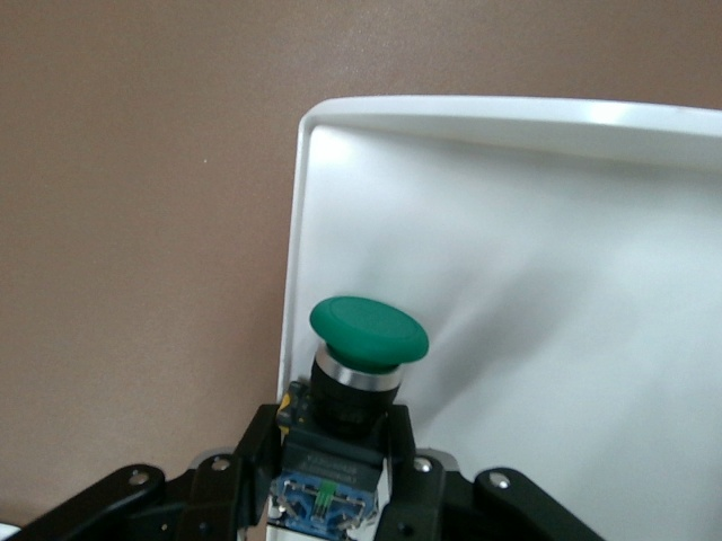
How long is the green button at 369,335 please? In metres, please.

Somewhere around 0.038 metres.

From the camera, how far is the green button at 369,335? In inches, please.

Roughly 5.3 inches from the viewpoint.

